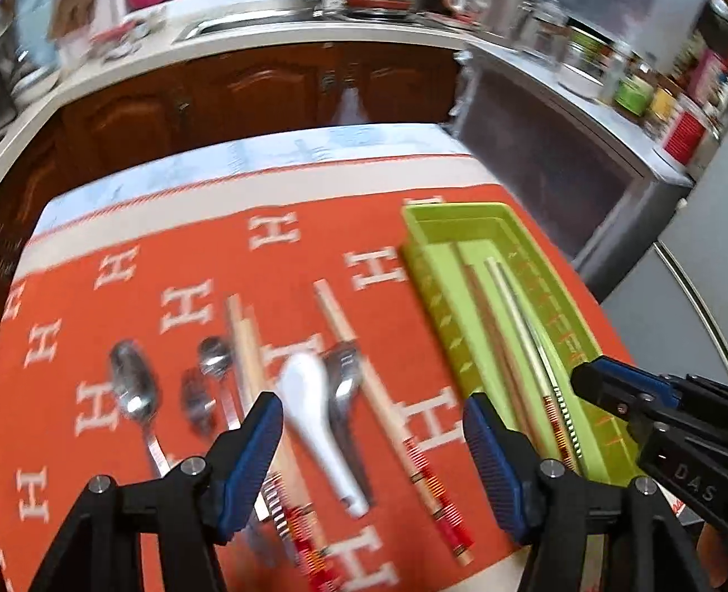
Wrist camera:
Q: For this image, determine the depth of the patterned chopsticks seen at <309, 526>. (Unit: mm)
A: The depth is 182 millimeters.
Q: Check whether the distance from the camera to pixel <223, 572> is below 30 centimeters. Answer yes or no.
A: Yes.
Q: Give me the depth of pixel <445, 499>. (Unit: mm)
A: It's 198 millimeters away.
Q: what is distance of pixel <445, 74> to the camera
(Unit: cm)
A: Estimated at 82.3 centimeters.
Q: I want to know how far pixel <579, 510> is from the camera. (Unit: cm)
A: About 5.5 centimeters from the camera.
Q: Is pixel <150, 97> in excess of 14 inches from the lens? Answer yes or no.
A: Yes.
